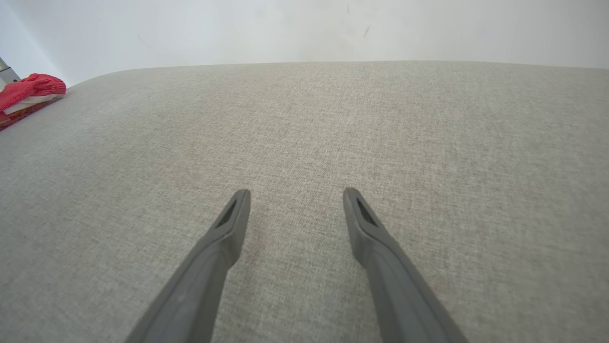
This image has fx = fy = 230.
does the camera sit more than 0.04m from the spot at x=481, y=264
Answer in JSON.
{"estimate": true}
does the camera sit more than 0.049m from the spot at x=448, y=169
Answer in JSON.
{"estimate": true}
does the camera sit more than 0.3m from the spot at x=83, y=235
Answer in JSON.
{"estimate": false}
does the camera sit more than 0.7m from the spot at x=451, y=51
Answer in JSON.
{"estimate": false}
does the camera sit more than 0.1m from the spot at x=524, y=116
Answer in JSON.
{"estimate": true}
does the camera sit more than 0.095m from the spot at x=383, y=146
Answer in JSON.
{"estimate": true}
